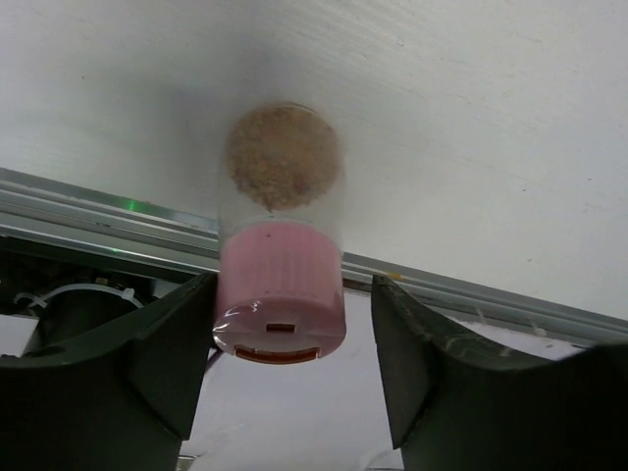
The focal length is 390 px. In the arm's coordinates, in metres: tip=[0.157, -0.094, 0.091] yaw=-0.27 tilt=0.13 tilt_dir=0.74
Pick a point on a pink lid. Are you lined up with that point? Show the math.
Pink lid: pixel (280, 286)
Going straight down, the gripper lands at: (293, 282)
Error right in the picture ≈ -0.004 m
Error up in the picture ≈ 0.026 m
Picture right, in the arm's axes = (cos(yaw), sin(yaw)) = (cos(-0.27), sin(-0.27)) = (0.964, -0.267)
Picture up, in the arm's axes = (-sin(yaw), cos(yaw)) = (0.267, 0.964)
Move = error right * picture right + error up * picture up = -0.004 * (0.964, -0.267) + 0.026 * (0.267, 0.964) = (0.003, 0.026) m
Target = tip + move = (0.157, -0.094) + (0.003, 0.026) = (0.160, -0.068) m
Length of the move = sqrt(0.003^2 + 0.026^2) = 0.026 m
Lined up (within 0.02 m)? 0.026 >= 0.02, so no
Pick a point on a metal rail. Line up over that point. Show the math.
Metal rail: pixel (491, 299)
Going straight down, the gripper lands at: (293, 282)
Error right in the picture ≈ 0.159 m
Error up in the picture ≈ -0.139 m
Picture right, in the arm's axes = (cos(yaw), sin(yaw)) = (cos(-0.27), sin(-0.27)) = (0.964, -0.267)
Picture up, in the arm's axes = (-sin(yaw), cos(yaw)) = (0.267, 0.964)
Move = error right * picture right + error up * picture up = 0.159 * (0.964, -0.267) + (-0.139) * (0.267, 0.964) = (0.116, -0.176) m
Target = tip + move = (0.157, -0.094) + (0.116, -0.176) = (0.273, -0.270) m
Length of the move = sqrt(0.116^2 + (-0.176)^2) = 0.211 m
Already lined up (within 0.02 m)? 0.211 >= 0.02, so no
